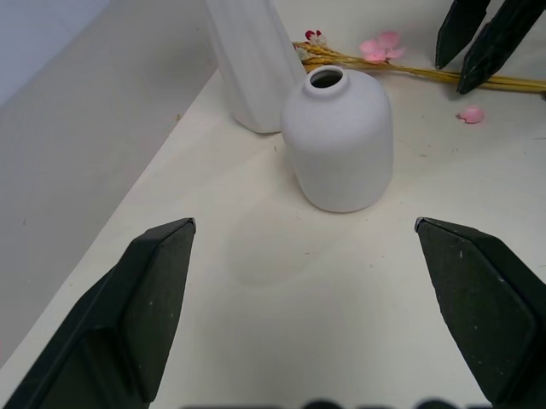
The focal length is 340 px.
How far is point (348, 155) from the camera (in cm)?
15.4
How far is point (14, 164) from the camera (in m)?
0.35
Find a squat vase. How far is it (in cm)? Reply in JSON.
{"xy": [339, 137], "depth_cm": 14.9}
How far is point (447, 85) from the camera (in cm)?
22.4
